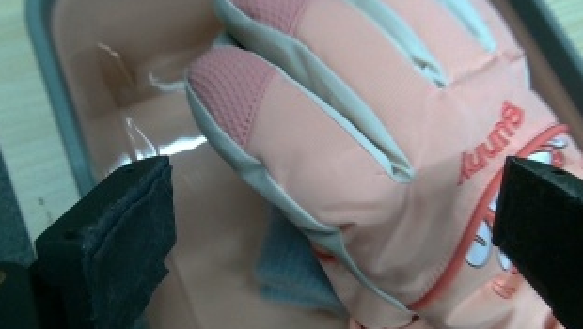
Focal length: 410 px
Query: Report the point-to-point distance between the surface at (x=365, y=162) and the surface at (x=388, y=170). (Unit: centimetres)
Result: 0.7 centimetres
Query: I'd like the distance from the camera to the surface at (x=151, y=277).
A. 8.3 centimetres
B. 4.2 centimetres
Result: A.
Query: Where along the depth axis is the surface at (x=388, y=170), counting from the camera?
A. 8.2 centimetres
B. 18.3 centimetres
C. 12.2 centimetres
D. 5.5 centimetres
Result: C.
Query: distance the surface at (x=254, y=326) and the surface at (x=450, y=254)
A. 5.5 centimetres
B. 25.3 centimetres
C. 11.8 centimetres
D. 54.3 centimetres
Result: C.
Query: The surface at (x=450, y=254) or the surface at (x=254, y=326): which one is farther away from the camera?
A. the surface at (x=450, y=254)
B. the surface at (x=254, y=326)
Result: B.
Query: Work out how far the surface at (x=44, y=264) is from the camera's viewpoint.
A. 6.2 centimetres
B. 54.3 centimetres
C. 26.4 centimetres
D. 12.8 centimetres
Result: A.
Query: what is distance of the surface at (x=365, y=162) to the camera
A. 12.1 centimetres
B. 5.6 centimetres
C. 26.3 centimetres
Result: A.
